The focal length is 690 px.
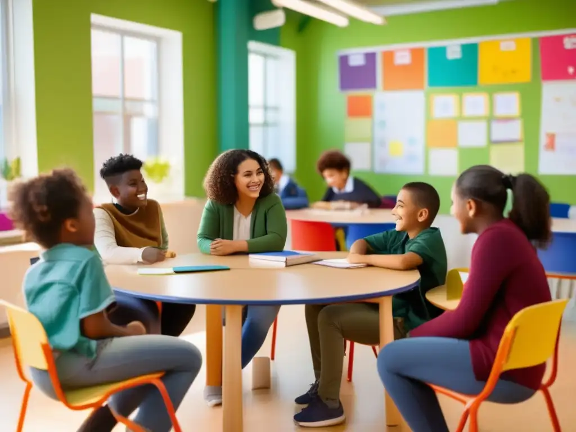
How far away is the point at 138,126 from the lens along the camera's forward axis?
19.2ft

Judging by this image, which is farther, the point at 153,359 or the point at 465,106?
the point at 465,106

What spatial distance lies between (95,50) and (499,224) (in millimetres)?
4100

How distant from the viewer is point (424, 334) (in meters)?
2.17

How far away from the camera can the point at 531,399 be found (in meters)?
3.13

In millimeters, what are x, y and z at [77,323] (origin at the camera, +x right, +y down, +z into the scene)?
(-578, 296, 1891)

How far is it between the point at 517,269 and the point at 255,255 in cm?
124

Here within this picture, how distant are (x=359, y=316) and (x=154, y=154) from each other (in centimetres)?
387

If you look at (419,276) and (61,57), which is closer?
(419,276)

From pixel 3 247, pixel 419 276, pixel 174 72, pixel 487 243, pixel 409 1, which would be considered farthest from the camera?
pixel 409 1

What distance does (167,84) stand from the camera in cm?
606

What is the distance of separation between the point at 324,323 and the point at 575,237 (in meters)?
1.94

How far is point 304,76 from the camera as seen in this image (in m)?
7.71

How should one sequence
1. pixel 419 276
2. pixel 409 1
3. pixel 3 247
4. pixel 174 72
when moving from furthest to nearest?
pixel 409 1
pixel 174 72
pixel 3 247
pixel 419 276

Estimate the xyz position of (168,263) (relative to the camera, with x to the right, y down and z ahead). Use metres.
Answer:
(-0.50, 0.20, 2.91)

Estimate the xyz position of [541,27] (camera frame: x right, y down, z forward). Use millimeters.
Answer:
(2379, -1762, 6449)

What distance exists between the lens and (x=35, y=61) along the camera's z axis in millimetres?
4613

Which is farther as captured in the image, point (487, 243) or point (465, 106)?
point (465, 106)

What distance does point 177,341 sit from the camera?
82.8 inches

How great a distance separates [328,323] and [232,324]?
485mm

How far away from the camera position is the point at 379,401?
3078 mm

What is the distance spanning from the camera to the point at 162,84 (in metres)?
6.08

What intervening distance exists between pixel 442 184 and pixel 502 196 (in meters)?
5.09
